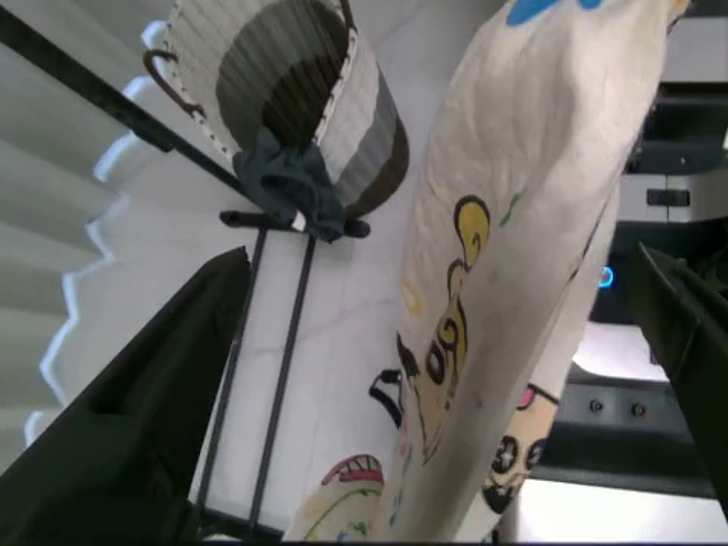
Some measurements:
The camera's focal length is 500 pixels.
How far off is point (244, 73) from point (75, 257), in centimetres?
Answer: approx. 70.7 cm
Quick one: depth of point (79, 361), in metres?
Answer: approx. 1.367 m
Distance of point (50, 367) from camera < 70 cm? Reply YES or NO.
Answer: NO
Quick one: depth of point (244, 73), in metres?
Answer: approx. 1.088 m
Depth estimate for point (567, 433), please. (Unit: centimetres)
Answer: approx. 30.8 cm
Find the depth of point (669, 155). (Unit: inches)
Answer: approx. 13.5 in
